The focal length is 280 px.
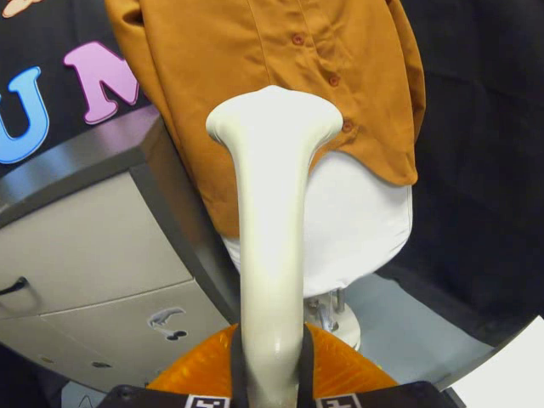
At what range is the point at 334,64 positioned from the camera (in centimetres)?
34.3

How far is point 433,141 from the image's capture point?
0.753m

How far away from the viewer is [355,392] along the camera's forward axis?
7.1cm

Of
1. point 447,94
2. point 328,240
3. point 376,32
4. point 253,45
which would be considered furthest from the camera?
point 447,94

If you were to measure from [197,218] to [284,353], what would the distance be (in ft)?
0.896

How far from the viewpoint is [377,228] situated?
1.640 feet

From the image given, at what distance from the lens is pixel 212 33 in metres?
0.280

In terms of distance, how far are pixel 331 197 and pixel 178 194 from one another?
9.78 inches

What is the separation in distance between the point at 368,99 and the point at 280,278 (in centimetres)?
36.8

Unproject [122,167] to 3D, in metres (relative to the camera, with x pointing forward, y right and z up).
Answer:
(0.196, -0.117, 0.034)

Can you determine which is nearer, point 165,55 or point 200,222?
point 165,55

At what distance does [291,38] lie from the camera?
310 mm

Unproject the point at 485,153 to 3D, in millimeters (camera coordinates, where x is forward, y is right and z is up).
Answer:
(583, 581, 164)

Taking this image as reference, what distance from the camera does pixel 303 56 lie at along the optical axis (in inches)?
12.86

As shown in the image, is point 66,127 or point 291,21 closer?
point 291,21

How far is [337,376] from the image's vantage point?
0.274 ft

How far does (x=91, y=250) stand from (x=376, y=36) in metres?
0.502

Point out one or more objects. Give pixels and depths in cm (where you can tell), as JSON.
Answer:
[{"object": "cream-white garment steamer", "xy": [271, 235], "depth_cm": 13.0}, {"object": "white sheet", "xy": [523, 383]}, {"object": "mustard-brown button shirt", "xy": [251, 39], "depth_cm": 29.7}, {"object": "grey-topped cabinet", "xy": [81, 252], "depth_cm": 22.8}]
